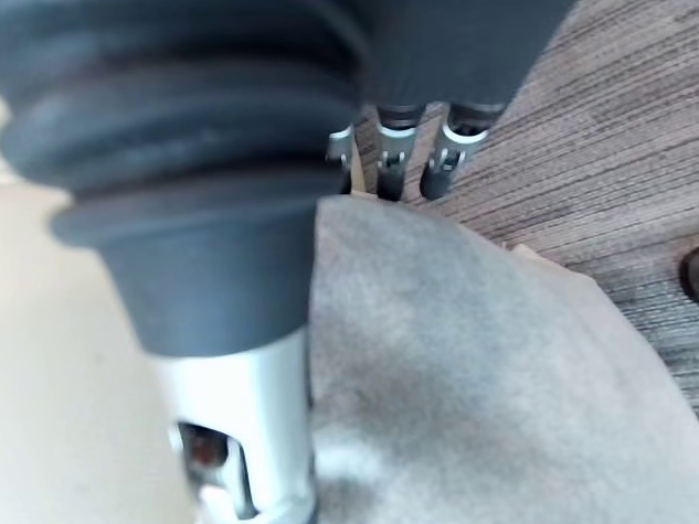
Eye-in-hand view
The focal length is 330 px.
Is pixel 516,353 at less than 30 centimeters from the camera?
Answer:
yes
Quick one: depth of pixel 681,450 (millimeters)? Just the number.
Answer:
141
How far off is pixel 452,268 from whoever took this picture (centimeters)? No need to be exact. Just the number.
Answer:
12
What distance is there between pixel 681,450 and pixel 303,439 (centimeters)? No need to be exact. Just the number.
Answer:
18
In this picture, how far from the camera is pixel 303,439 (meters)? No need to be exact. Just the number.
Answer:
0.06
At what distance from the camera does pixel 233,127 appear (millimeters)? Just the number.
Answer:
45
